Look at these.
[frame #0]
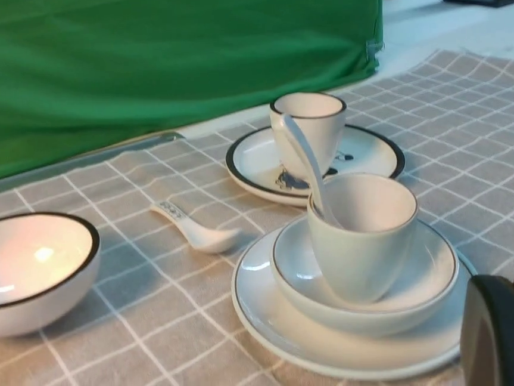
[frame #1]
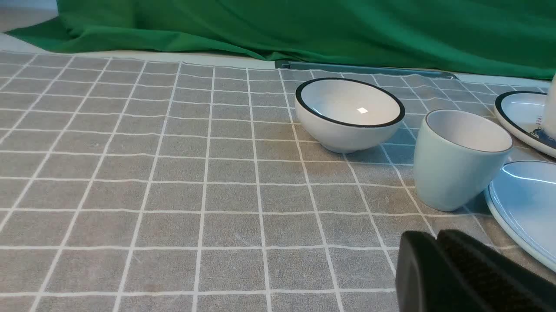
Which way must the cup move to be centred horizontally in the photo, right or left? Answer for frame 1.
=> left
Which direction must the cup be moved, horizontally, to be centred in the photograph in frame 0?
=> left
